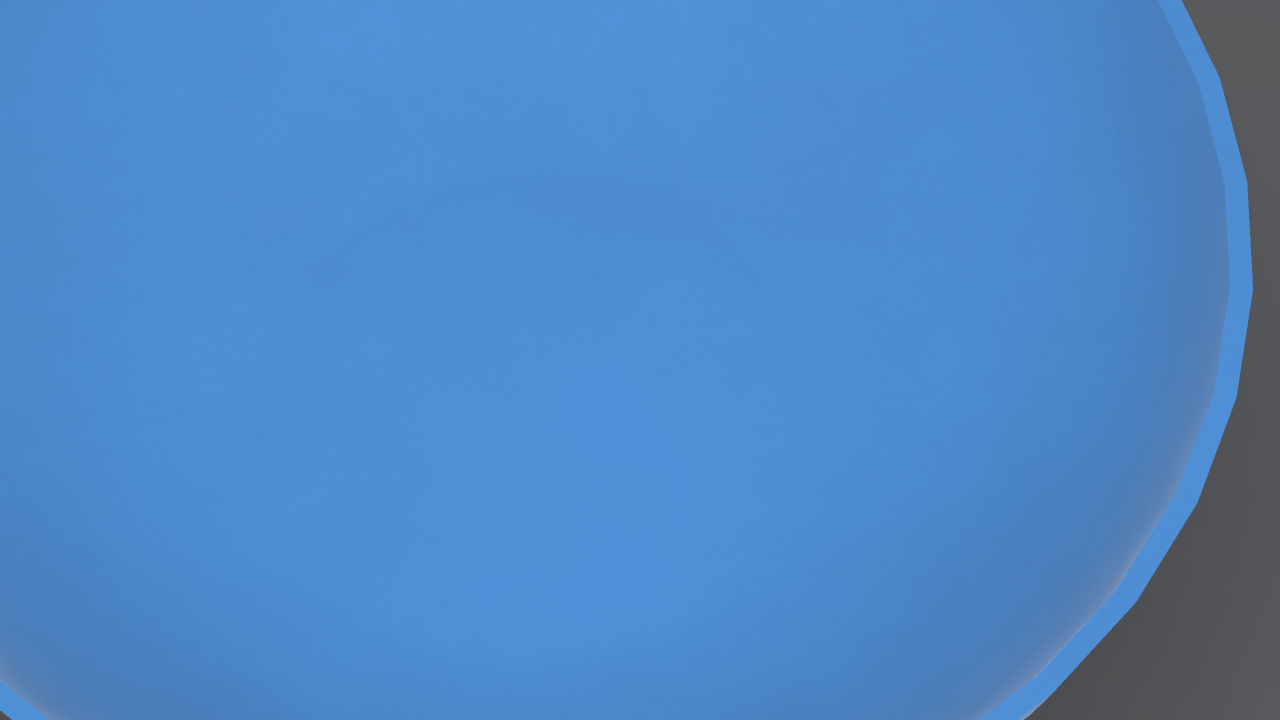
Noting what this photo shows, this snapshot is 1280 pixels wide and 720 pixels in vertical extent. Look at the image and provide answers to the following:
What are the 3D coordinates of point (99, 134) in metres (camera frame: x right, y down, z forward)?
(-0.075, -0.031, 0.797)

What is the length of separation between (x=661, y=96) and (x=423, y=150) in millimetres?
35

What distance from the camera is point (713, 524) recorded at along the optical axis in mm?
779

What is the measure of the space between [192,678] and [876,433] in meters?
0.101

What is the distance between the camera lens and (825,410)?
2.585 feet

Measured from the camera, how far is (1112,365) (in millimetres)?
768

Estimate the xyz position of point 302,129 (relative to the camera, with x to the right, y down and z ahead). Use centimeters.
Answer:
(-4.8, -3.3, 80.9)

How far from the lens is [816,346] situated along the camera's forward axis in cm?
79.3

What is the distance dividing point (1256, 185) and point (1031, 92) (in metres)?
0.041

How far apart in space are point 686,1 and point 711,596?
0.302 feet

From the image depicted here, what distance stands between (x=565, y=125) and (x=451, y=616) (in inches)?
3.16

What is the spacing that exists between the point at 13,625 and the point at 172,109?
9.1 centimetres

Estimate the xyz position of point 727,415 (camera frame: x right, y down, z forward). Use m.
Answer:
(0.012, 0.008, 0.788)

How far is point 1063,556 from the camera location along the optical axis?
753mm

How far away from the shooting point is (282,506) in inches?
30.75

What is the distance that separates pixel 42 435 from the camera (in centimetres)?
77.6

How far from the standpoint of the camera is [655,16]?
0.814 m

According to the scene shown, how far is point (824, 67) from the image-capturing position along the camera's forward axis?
80.7 centimetres
